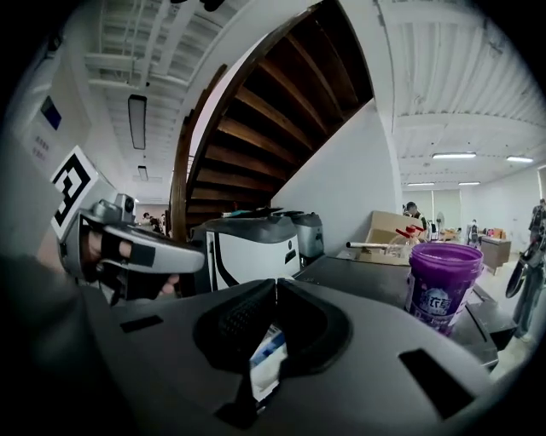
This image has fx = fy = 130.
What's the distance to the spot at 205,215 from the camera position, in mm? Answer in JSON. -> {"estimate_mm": 1745}
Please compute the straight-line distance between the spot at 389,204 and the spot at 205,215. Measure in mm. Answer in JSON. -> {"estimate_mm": 2356}
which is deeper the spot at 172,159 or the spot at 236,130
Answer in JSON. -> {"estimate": "spot at 172,159"}
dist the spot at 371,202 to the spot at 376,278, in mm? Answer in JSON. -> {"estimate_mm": 1187}
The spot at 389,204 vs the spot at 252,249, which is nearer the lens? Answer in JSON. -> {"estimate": "spot at 252,249"}
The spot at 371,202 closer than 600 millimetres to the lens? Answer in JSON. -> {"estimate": false}
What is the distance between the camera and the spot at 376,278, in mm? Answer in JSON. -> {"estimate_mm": 379}
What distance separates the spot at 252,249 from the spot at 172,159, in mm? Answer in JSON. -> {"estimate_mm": 3578}
